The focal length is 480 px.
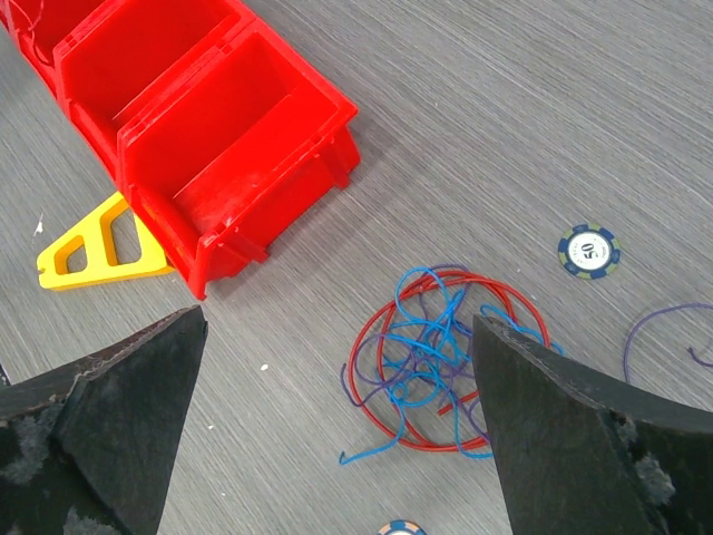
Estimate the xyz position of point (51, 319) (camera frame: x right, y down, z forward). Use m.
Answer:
(-0.277, 0.047, 0.429)

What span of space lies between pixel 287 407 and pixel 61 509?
294mm

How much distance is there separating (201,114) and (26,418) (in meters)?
0.356

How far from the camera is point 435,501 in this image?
0.323m

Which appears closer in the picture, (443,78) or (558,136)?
(558,136)

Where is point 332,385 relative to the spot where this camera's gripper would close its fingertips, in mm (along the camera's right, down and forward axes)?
(-11, 70, 210)

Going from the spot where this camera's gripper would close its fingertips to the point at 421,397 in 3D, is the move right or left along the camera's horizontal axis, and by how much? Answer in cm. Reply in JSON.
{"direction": "right", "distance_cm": 5.3}

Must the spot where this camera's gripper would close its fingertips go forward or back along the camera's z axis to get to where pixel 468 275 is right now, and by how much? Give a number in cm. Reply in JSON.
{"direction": "forward", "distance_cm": 20.8}

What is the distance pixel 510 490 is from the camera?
0.381ft

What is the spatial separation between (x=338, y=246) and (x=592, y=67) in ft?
0.800

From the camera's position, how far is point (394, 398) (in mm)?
345

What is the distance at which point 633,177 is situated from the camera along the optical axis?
35.0cm

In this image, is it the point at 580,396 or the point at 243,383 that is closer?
the point at 580,396

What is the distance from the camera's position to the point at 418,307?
0.360m

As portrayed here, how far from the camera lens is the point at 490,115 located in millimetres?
388

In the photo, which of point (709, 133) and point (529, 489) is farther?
point (709, 133)

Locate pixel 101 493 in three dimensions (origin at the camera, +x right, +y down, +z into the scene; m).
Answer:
(-0.048, 0.042, 0.088)

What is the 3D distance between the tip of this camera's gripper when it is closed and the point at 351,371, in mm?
214

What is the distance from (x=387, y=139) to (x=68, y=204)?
314mm

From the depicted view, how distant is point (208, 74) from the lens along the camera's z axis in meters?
0.361

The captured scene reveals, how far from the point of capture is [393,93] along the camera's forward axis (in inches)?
16.24

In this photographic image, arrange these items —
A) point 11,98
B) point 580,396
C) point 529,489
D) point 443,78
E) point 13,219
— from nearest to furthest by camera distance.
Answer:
point 580,396 < point 529,489 < point 443,78 < point 13,219 < point 11,98

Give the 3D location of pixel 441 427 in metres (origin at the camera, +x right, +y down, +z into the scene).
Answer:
(0.059, 0.111, 0.335)

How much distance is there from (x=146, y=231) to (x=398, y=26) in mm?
286

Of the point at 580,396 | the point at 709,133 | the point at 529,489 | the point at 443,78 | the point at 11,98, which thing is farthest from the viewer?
the point at 11,98

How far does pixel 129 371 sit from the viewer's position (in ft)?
0.326

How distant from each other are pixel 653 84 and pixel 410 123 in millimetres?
183
